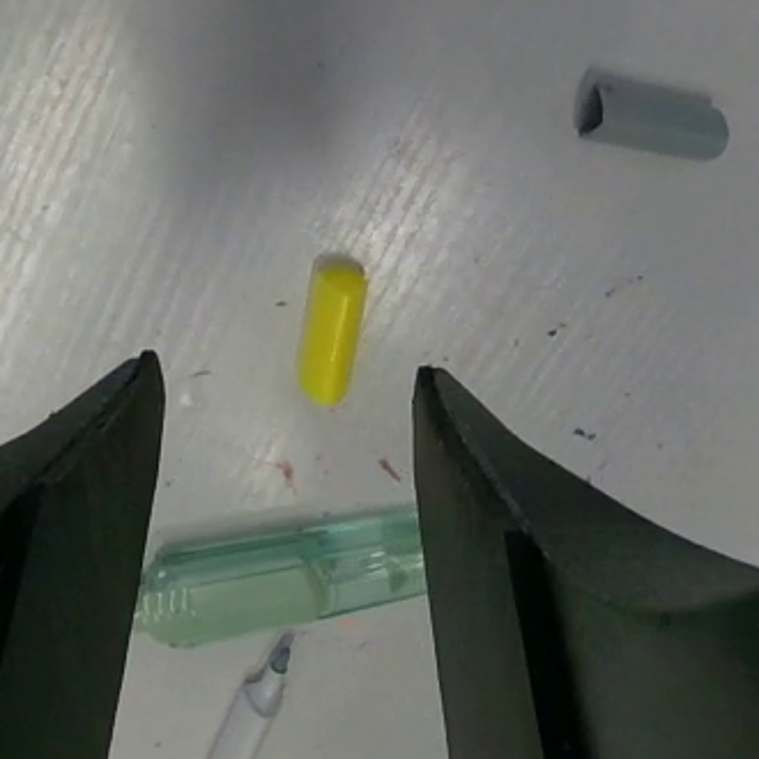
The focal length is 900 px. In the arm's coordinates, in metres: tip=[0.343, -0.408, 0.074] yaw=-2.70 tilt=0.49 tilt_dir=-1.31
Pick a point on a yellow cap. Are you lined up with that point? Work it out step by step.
Yellow cap: at (339, 281)
Spot straight below the gripper: (275, 247)
Gap right in the image: about 0.014 m
Gap up in the image: about -0.008 m
Image right, in the arm's axes = (cos(yaw), sin(yaw)) = (cos(-2.70), sin(-2.70)) = (-0.904, -0.427)
Image up, in the arm's axes = (-sin(yaw), cos(yaw)) = (0.427, -0.904)
Move = gap right * image right + gap up * image up = 0.014 * (-0.904, -0.427) + (-0.008) * (0.427, -0.904) = (-0.016, 0.001) m
New position = tip + move = (0.343, -0.408) + (-0.016, 0.001) = (0.327, -0.407) m
Length of the move = sqrt((-0.016)^2 + 0.001^2) = 0.016 m
Lined up (within 0.02 m)? 0.016 < 0.02, so yes
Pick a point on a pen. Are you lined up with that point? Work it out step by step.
Pen: at (258, 700)
Spot straight below the gripper: (275, 247)
Gap right in the image: about -0.008 m
Gap up in the image: about -0.146 m
Image right, in the arm's axes = (cos(yaw), sin(yaw)) = (cos(-2.70), sin(-2.70)) = (-0.904, -0.427)
Image up, in the arm's axes = (-sin(yaw), cos(yaw)) = (0.427, -0.904)
Move = gap right * image right + gap up * image up = -0.008 * (-0.904, -0.427) + (-0.146) * (0.427, -0.904) = (-0.055, 0.135) m
New position = tip + move = (0.343, -0.408) + (-0.055, 0.135) = (0.288, -0.273) m
Length of the move = sqrt((-0.055)^2 + 0.135^2) = 0.146 m
Lined up (within 0.02 m)? 0.146 >= 0.02, so no
